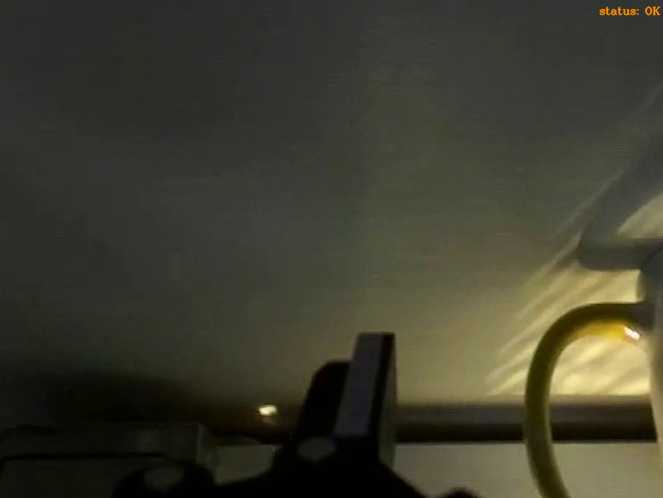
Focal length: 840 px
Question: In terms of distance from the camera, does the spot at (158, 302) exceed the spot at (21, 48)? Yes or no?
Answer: Yes

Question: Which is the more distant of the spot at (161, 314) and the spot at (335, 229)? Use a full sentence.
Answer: Of the pair the spot at (161, 314) and the spot at (335, 229), the one farther out is the spot at (161, 314).

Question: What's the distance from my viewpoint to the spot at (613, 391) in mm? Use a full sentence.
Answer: The distance between the lens and the spot at (613, 391) is 334 millimeters.

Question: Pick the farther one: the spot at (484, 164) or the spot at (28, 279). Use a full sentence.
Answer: As for the spot at (484, 164) and the spot at (28, 279), the farther away is the spot at (28, 279).

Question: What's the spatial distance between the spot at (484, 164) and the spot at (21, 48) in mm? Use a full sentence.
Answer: The real-world distance between the spot at (484, 164) and the spot at (21, 48) is approximately 103 millimeters.

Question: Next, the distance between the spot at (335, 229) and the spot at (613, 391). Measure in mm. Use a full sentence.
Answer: A string stretched from the spot at (335, 229) to the spot at (613, 391) would measure 167 millimeters.

